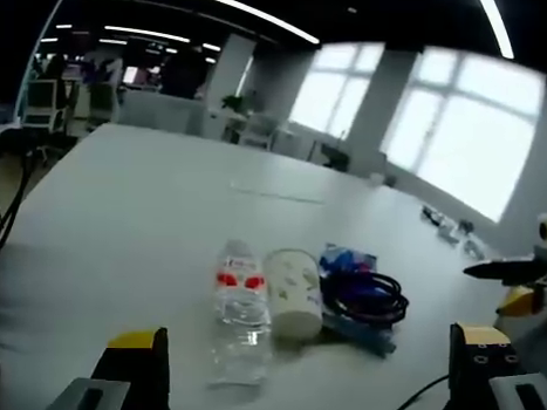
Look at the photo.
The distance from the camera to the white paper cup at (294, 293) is 0.22 m.
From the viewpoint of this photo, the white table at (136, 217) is 0.34 m away.
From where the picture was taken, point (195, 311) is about 0.23 m away.
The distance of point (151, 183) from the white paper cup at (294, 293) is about 0.39 m.
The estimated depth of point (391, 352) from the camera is 0.22 m.
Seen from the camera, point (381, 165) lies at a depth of 1.68 m.
